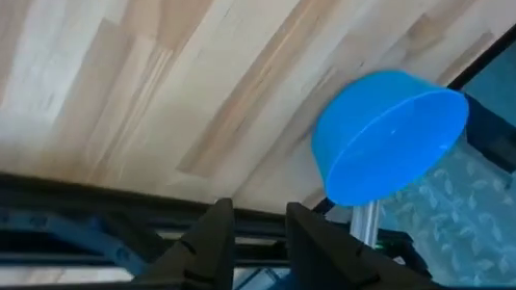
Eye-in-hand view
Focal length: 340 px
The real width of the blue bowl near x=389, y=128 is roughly 0.104 metres.
